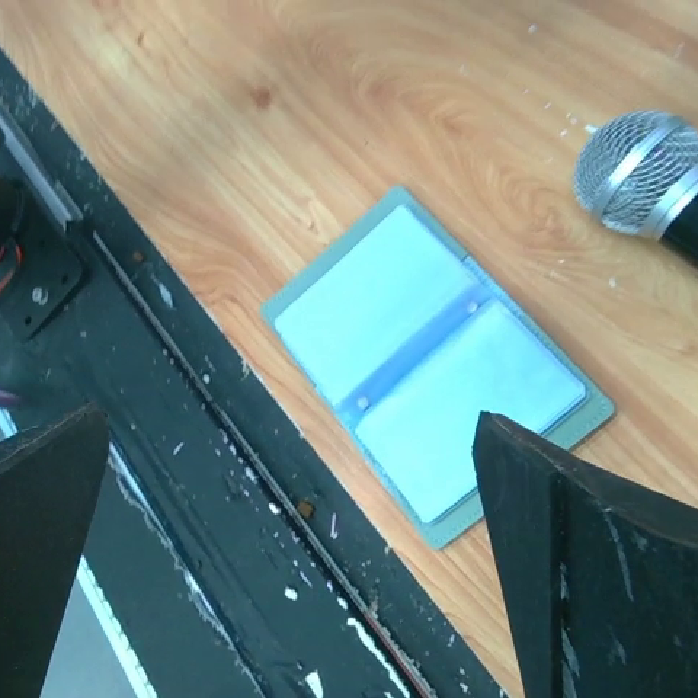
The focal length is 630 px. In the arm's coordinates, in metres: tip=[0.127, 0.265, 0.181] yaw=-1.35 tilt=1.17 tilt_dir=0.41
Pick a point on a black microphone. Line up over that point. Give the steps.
Black microphone: pixel (655, 189)
Going straight down, the gripper lands at: (441, 463)
Gap right in the image ≈ 0.099 m
Gap up in the image ≈ 0.101 m
Image right, in the arm's axes = (cos(yaw), sin(yaw)) = (cos(-1.35), sin(-1.35)) = (0.219, -0.976)
Image up, in the arm's axes = (-sin(yaw), cos(yaw)) = (0.976, 0.219)
Move = gap right × image right + gap up × image up = 0.099 × (0.219, -0.976) + 0.101 × (0.976, 0.219) = (0.120, -0.075) m
Goal = tip + move = (0.127, 0.265) + (0.120, -0.075) = (0.247, 0.190) m
Length of the move = √(0.120² + (-0.075)²) = 0.142 m
Lined up already (within 0.02 m)? 0.142 ≥ 0.02, so no
